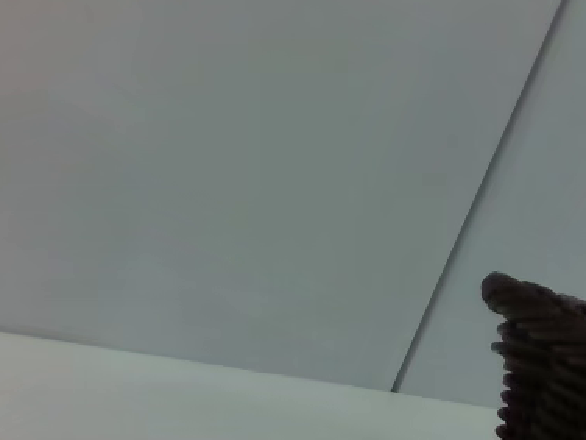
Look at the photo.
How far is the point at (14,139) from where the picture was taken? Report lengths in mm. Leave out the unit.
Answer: 470
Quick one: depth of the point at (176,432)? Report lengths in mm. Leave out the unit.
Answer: 487
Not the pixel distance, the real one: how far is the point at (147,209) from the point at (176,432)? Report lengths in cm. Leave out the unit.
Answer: 12.0
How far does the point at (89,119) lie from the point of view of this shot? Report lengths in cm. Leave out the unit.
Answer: 47.7
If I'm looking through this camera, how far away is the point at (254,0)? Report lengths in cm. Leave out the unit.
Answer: 47.7
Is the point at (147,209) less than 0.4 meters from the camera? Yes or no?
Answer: No.
